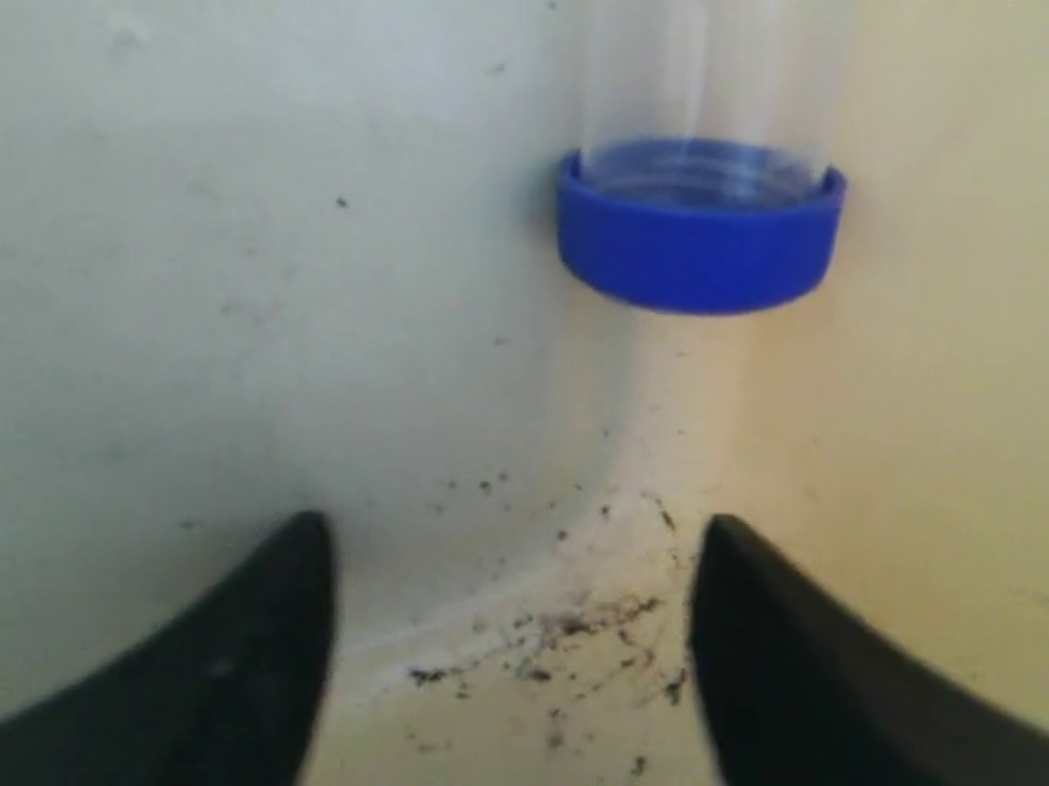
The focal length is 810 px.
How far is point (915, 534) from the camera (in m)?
0.11
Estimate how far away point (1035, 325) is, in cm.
8.6
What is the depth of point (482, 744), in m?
0.14
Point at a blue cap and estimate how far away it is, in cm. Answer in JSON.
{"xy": [664, 257], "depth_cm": 9.0}
